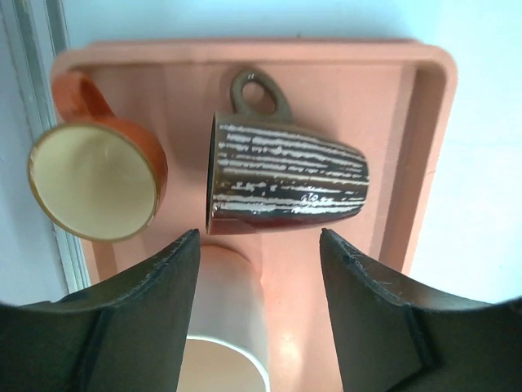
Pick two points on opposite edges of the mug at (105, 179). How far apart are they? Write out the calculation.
Actual span ≈ 6.2 cm
Edges: (49, 129), (151, 219)
Span in the image = √((151 - 49)² + (219 - 129)²) = 136 px
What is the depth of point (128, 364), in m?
0.072
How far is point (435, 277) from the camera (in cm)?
27.7
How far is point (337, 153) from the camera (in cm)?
16.7
